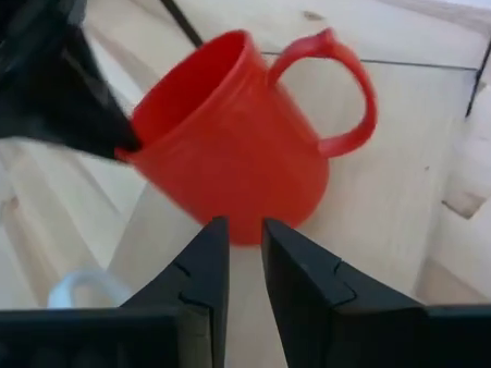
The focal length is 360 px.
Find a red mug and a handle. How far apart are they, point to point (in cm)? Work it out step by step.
Red mug: pixel (234, 155), depth ≈ 15.3 cm
Handle: pixel (309, 46), depth ≈ 13.9 cm
Difference in the image plane ≈ 5.1 cm
Depth difference = 15.3 − 13.9 = 1.4 cm
Total distance = √(difference in the image plane² + depth difference²) = √(5.1² + 1.4²) = 5.3 cm
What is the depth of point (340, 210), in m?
0.21
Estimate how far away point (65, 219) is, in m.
0.38
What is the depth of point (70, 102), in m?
0.16
